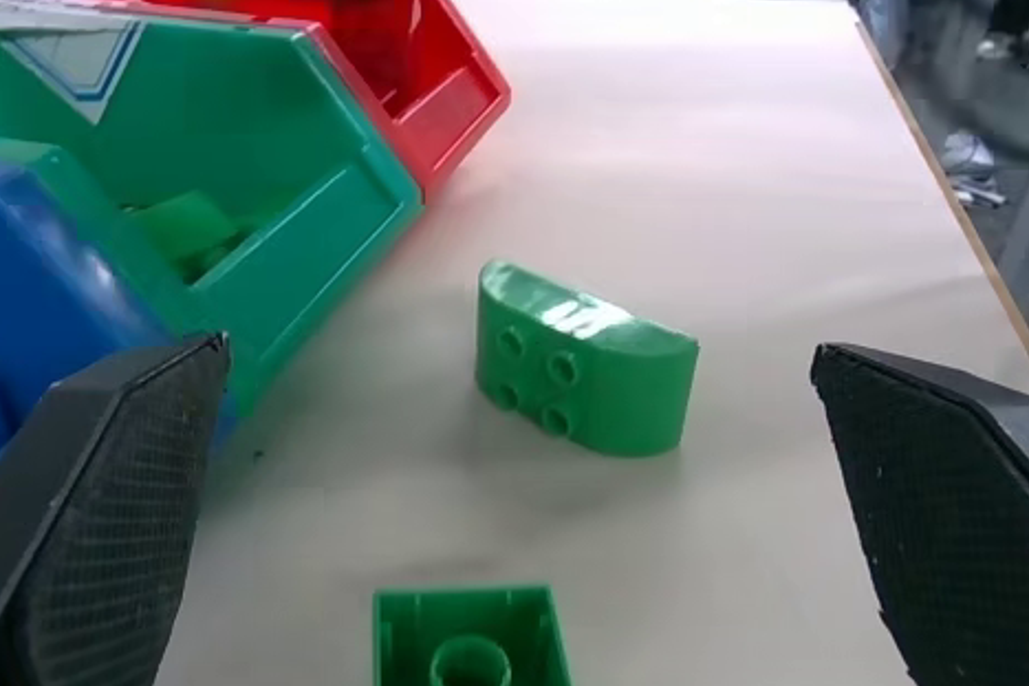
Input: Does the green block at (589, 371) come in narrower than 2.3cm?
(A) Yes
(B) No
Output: B
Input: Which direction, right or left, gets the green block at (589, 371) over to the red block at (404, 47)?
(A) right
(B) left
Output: B
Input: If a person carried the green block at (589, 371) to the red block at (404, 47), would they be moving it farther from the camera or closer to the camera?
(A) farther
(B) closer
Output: A
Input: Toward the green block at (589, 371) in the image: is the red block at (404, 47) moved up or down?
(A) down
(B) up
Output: A
